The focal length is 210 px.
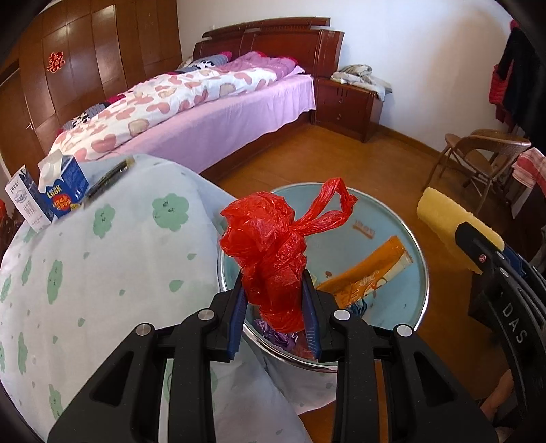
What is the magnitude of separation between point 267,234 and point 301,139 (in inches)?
64.62

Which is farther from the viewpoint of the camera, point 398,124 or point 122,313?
point 398,124

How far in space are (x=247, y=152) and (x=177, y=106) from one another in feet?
1.857

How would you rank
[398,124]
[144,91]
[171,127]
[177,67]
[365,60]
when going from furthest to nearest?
[177,67] > [398,124] > [365,60] > [144,91] > [171,127]

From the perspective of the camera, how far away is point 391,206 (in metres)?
1.079

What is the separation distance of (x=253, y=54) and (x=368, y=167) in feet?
4.768

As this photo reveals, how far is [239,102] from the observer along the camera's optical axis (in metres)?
1.055

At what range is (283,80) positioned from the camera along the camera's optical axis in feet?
4.288

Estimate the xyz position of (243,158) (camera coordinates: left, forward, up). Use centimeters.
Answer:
(19.1, 131.6, 42.8)

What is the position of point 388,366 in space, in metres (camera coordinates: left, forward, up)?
(-0.042, 0.054, -0.052)

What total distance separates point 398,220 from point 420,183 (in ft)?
4.516

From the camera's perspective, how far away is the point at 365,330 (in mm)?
64

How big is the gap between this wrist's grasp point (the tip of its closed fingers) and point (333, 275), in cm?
28.5

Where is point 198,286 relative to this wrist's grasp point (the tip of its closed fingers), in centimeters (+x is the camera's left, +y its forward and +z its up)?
(6.1, 3.1, -1.7)

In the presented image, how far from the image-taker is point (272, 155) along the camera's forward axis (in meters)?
1.418

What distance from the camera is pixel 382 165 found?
1.356m

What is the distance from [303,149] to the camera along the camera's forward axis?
1479 millimetres

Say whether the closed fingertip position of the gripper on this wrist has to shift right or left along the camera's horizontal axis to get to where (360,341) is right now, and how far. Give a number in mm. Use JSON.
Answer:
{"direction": "right", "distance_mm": 30}

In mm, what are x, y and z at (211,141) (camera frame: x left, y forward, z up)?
(330, 1039, 442)

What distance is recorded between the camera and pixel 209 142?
1.027m

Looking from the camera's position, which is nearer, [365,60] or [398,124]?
[365,60]

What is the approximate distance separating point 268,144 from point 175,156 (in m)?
0.741

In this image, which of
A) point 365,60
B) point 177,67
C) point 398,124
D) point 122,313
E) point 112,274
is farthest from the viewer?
point 177,67

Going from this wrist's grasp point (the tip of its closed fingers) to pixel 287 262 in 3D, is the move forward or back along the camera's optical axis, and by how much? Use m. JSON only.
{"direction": "back", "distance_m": 0.032}

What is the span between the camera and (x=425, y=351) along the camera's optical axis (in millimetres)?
48

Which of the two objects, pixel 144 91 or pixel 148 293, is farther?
pixel 144 91

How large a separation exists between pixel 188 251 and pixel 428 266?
1.070 m
